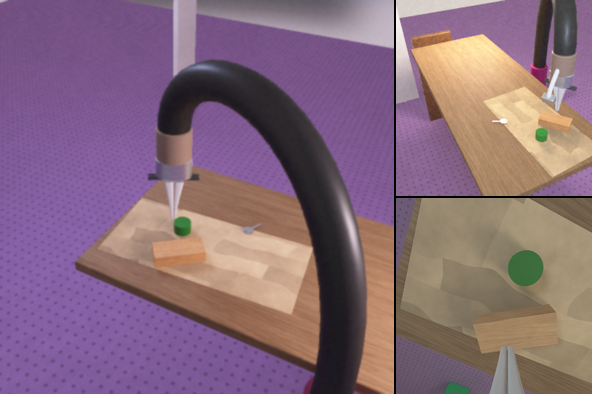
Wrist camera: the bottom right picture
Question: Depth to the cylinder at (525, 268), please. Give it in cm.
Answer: 14.7

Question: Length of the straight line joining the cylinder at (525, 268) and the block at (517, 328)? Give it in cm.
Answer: 8.7

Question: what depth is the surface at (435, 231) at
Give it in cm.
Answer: 17.5

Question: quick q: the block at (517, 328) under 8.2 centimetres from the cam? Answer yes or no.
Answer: No

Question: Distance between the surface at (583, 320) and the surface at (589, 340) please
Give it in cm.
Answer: 4.3

